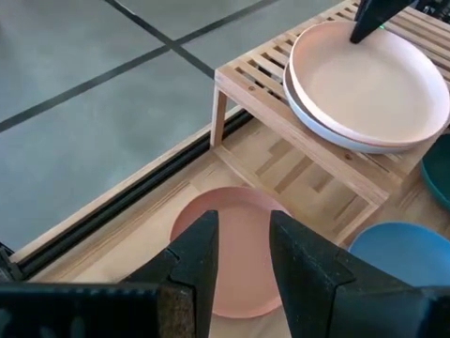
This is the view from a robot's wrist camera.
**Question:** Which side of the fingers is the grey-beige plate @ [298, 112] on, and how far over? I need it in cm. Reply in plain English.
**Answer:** The off-center distance of the grey-beige plate @ [298, 112] from the gripper centerline is 7.5 cm to the right.

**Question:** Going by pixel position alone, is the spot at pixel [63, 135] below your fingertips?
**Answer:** No.

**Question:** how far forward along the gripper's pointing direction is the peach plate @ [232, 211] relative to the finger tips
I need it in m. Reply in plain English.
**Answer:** The approach-axis offset between the TCP and the peach plate @ [232, 211] is 0.321 m.

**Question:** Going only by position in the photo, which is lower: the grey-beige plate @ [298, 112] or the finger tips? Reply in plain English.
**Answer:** The finger tips are lower in the photo.

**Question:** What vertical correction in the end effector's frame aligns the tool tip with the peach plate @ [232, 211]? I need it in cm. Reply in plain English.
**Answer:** In gripper coordinates, the vertical correction needed to align with the peach plate @ [232, 211] is 16.2 cm down.

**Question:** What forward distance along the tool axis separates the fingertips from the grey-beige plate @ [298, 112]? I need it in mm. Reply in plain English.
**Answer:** Along where the gripper points, the separation between its tips and the grey-beige plate @ [298, 112] is 239 mm.

